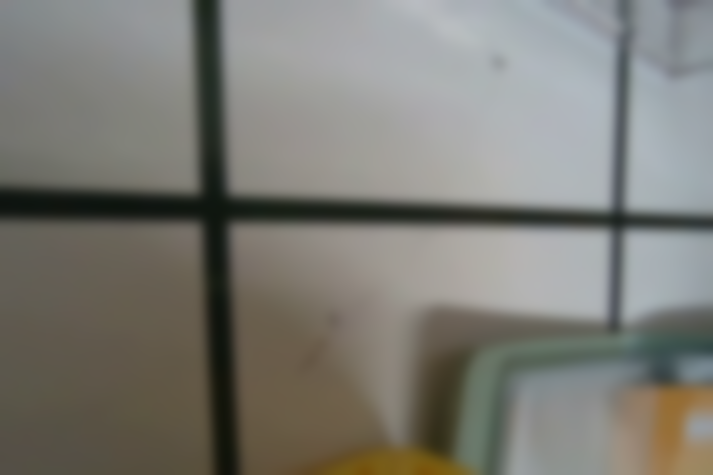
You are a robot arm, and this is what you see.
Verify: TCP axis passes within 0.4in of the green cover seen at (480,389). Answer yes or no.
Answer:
no
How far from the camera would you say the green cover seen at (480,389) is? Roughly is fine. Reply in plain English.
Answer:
4in from the camera.
